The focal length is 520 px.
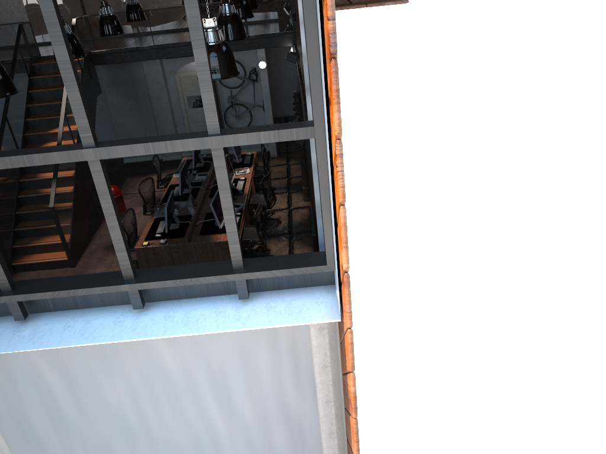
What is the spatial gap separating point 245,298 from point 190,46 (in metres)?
10.0

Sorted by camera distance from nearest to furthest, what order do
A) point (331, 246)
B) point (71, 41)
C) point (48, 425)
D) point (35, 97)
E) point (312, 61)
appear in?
point (312, 61), point (331, 246), point (48, 425), point (71, 41), point (35, 97)

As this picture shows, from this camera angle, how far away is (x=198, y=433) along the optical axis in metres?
4.09

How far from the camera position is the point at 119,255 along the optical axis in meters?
2.90

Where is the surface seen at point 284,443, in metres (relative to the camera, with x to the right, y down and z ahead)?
(-0.15, 1.72, 4.18)

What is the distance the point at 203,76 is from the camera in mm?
2449

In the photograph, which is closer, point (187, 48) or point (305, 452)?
point (305, 452)

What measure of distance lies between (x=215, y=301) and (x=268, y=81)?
34.8ft

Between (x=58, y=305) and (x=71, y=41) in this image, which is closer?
(x=58, y=305)

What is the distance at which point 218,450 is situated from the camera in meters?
4.20

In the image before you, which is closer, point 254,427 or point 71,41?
point 254,427

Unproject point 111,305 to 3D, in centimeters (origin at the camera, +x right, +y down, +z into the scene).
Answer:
(-116, 47, 318)

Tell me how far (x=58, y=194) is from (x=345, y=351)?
8.08m

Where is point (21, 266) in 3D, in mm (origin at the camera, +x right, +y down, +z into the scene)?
(-5235, 732, 9763)

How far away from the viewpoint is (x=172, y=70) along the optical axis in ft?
44.0

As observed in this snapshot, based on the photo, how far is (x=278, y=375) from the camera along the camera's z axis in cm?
383

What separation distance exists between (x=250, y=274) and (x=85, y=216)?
8628mm

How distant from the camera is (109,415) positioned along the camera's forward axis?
3.96m

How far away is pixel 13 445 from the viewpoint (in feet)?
13.4

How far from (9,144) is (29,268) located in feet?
8.04

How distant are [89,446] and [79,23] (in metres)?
9.83

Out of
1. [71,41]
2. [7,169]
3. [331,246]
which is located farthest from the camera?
[7,169]

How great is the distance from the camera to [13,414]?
392 cm
